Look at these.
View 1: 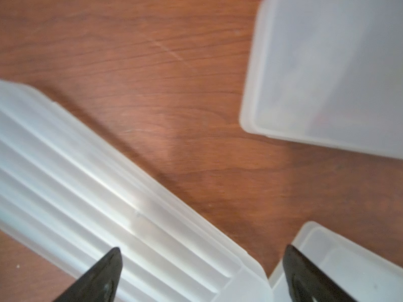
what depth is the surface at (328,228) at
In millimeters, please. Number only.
117
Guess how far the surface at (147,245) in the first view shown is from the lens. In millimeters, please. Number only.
118
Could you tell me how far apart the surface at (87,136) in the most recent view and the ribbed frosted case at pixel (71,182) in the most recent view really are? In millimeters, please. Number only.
32
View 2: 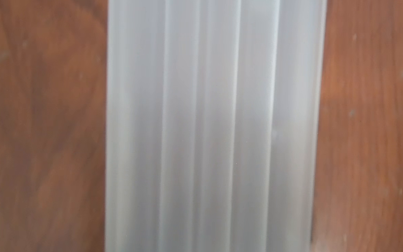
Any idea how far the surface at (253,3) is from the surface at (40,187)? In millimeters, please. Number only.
112
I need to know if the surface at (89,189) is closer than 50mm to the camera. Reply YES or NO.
NO.
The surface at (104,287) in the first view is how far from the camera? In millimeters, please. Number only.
76
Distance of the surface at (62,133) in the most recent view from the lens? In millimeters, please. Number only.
101
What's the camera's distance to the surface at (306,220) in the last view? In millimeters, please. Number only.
101
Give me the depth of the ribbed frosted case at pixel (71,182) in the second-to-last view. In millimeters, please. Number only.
114
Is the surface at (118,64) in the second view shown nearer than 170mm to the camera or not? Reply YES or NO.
YES.
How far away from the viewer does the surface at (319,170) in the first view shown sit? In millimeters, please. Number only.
110
